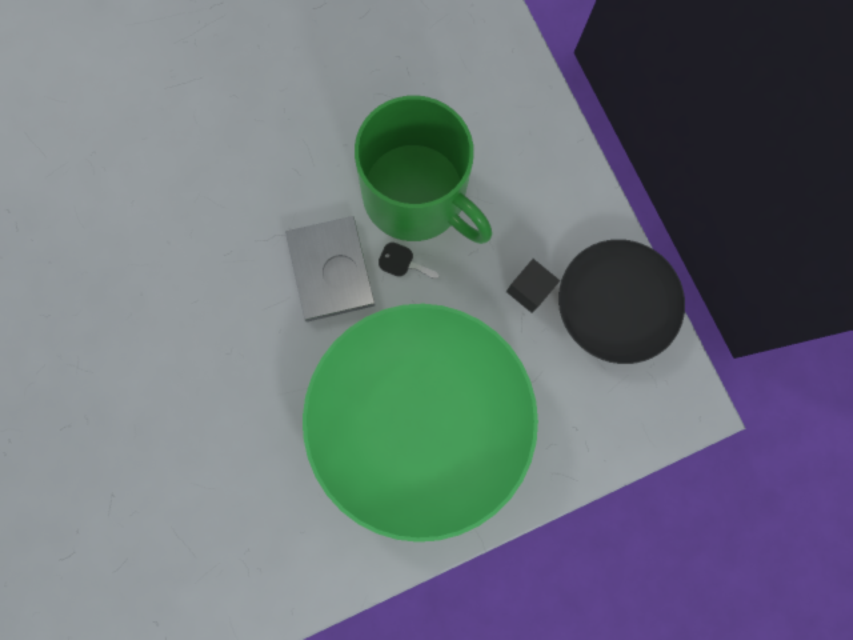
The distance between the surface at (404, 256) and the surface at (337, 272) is 2.2 inches.
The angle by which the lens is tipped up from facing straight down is 10°.
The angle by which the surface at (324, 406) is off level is 48°.
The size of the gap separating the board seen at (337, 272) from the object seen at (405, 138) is 0.4 inches.
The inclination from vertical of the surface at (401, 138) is 0°.
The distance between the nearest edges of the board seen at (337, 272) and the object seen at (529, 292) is 4.2 inches.
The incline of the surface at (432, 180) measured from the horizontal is 0°.
